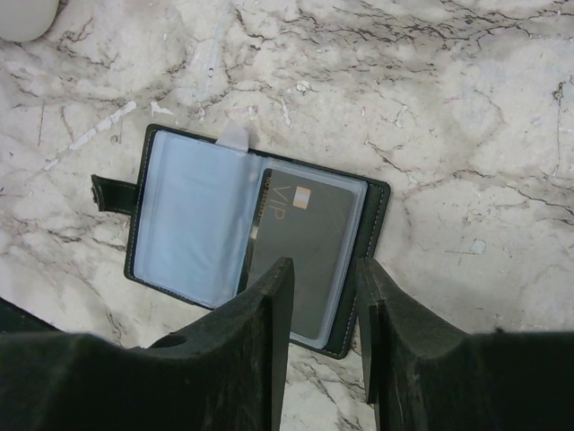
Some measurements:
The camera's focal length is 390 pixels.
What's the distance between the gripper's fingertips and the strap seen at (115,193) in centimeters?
roughly 16 centimeters
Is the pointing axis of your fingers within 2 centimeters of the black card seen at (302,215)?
no
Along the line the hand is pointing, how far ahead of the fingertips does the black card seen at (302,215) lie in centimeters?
roughly 6 centimeters
